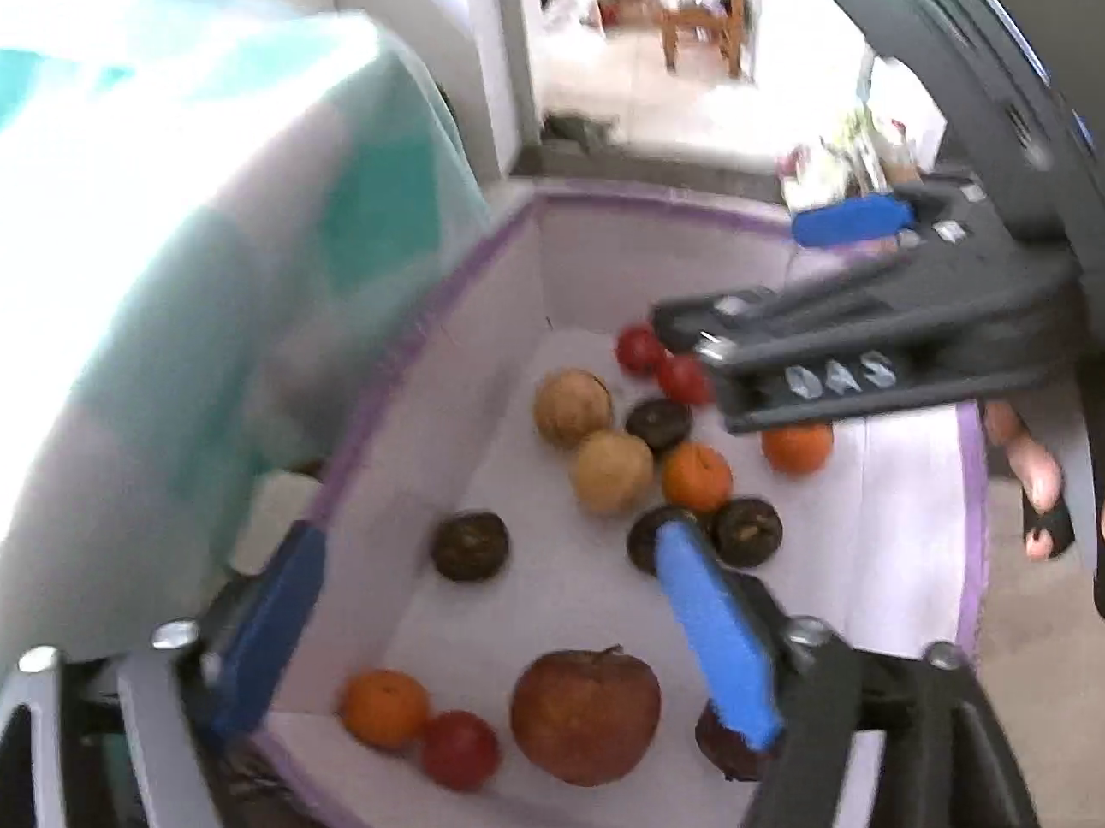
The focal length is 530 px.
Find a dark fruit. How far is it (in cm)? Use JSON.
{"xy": [470, 545], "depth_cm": 27.6}
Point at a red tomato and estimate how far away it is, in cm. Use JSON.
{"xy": [460, 754], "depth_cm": 20.4}
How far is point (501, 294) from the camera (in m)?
0.30
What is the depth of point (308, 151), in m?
0.14
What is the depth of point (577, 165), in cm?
130.5
